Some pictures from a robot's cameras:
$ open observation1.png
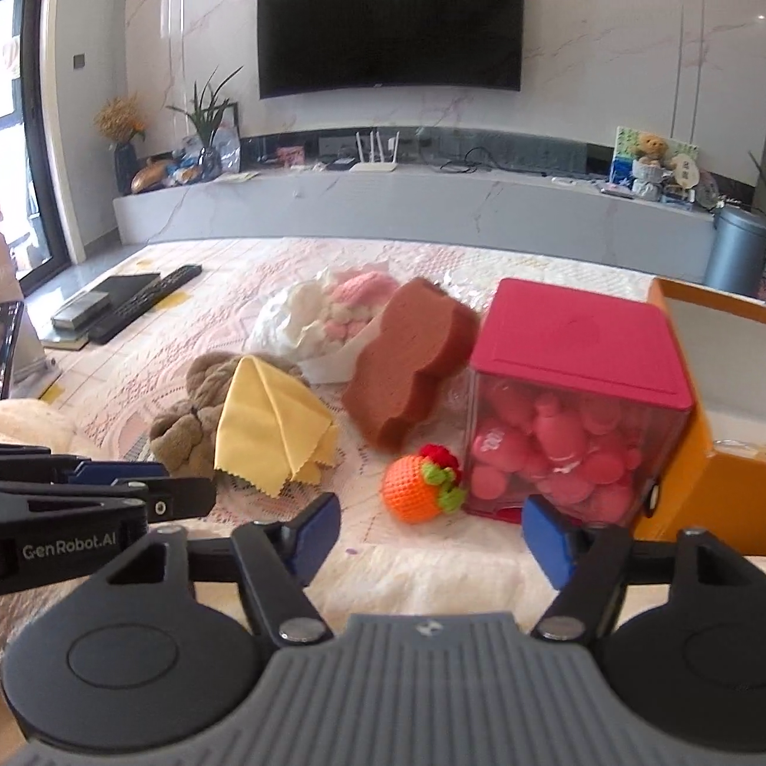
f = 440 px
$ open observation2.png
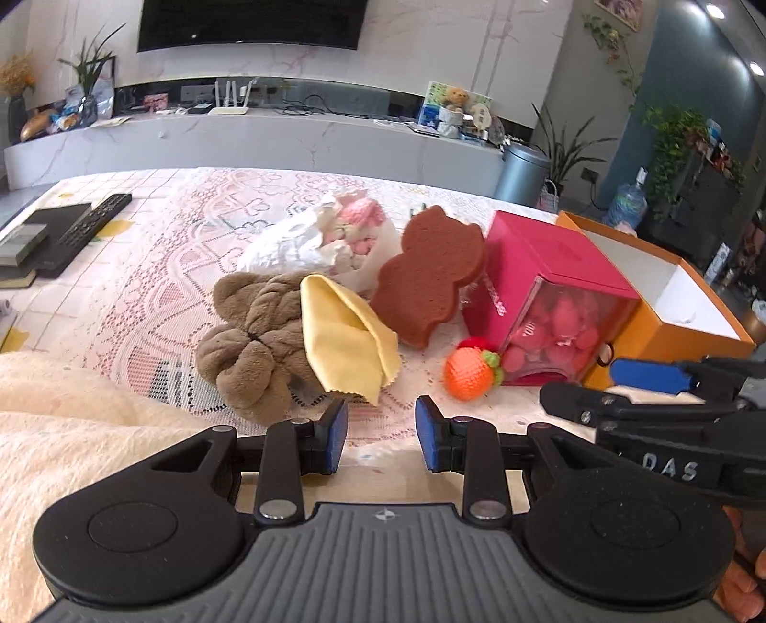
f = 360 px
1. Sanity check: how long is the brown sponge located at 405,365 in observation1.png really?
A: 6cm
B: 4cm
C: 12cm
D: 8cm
C
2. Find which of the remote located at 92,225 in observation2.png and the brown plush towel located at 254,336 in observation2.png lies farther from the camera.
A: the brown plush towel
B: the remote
B
